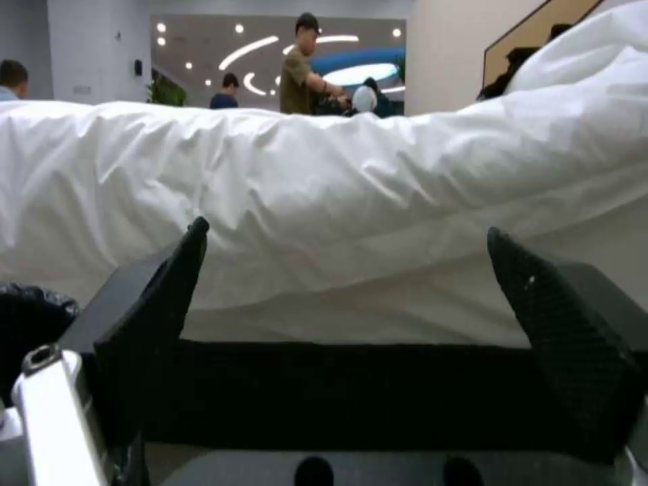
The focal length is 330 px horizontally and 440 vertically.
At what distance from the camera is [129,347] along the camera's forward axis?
0.252 ft

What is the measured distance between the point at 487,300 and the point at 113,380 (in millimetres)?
422

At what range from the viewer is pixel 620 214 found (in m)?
0.396

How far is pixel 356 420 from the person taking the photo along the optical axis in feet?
1.509

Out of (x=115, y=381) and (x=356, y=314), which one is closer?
(x=115, y=381)

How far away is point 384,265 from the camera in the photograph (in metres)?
0.378

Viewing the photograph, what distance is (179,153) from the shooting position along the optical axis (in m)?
0.389

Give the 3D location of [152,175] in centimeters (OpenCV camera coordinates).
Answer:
(-20.4, -6.0, 38.4)

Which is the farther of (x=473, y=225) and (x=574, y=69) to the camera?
(x=574, y=69)

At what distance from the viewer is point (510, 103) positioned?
15.67 inches

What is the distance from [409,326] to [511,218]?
0.155 metres

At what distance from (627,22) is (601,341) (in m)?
0.609

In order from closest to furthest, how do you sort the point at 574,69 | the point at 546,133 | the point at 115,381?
the point at 115,381, the point at 546,133, the point at 574,69

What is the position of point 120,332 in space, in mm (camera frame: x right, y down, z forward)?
(-47, 15, 74)

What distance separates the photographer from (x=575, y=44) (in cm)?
54.8

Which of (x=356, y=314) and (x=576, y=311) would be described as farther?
(x=356, y=314)

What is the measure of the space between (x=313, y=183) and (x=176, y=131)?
17.8cm

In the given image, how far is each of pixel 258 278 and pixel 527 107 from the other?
356 mm

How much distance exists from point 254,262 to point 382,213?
0.151 metres

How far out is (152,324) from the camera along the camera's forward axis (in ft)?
0.281

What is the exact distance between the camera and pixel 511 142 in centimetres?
37.0

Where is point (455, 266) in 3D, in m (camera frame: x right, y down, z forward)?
(0.156, 0.021, 0.391)

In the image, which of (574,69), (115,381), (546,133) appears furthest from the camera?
(574,69)
